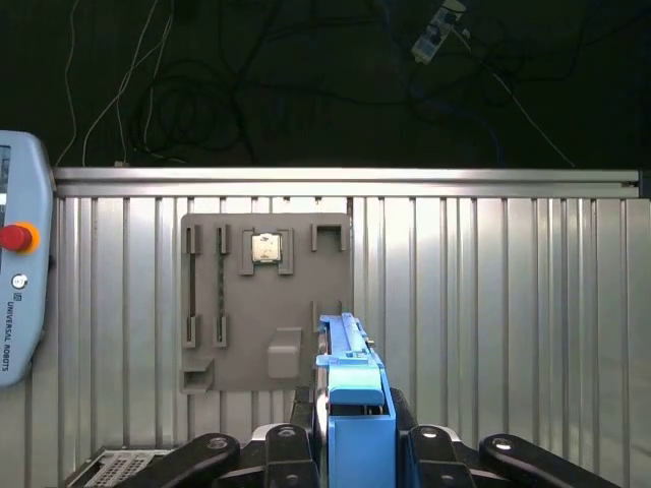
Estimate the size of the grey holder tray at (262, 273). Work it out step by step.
Actual span ≈ 21.3 cm
Edge pixels: (266, 215), (266, 388)
Span in the image = 388 − 215 = 173 px
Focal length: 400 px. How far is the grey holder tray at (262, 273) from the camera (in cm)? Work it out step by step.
Distance = focal length × actual span / span in the image = 400 × 21.3 / 173 = 49.2 cm
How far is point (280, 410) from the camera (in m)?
0.50
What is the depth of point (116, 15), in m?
1.33
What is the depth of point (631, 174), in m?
0.52
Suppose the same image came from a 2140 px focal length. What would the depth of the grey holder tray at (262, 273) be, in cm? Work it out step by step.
Distance = focal length × actual span / span in the image = 2140 × 21.3 / 173 = 263.5 cm
